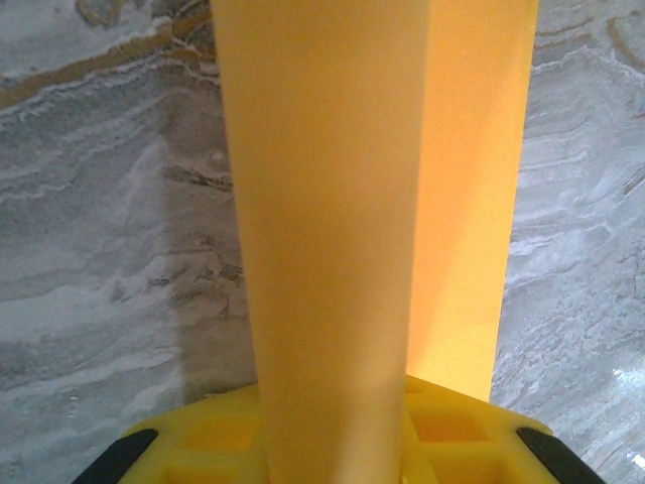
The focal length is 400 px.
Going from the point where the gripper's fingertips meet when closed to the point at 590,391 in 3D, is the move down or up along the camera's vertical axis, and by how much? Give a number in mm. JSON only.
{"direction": "down", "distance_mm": 22}

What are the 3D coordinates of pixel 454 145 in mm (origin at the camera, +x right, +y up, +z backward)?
(28, 21, -87)

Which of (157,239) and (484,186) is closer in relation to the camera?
(157,239)

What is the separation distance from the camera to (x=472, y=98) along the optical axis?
8.5 centimetres

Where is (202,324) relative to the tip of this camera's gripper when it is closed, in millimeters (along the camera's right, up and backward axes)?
(-25, 20, 19)

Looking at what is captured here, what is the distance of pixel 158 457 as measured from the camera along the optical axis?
57mm

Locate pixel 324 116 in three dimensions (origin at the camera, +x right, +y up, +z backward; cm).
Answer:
(0.0, 1.3, -4.1)

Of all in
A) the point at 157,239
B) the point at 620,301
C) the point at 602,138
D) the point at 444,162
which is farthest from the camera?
the point at 620,301

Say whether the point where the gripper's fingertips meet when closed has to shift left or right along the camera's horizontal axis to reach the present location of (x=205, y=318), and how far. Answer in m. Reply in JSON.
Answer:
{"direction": "left", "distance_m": 0.024}

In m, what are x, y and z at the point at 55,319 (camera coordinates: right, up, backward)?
(-0.044, -0.012, -0.063)

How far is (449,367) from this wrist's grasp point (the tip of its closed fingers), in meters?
0.034

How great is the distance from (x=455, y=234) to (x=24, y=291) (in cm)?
8.4

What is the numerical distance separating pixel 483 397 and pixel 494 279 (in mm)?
39

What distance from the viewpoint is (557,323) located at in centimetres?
12.6

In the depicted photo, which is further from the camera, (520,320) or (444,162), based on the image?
(520,320)

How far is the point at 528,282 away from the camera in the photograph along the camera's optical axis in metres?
0.113

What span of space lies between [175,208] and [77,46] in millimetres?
26

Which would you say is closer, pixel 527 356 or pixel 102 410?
pixel 102 410

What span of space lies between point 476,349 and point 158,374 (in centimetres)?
8.1

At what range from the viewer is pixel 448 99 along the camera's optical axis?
8.3cm

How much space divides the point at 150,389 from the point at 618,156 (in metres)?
0.136

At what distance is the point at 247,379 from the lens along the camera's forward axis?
0.269 feet

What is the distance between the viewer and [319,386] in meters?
0.049

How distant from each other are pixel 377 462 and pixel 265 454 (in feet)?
0.053

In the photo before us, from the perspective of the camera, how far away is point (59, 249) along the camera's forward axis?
60 millimetres

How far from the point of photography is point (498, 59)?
8.5cm

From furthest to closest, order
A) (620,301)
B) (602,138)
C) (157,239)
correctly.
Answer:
(620,301) → (602,138) → (157,239)
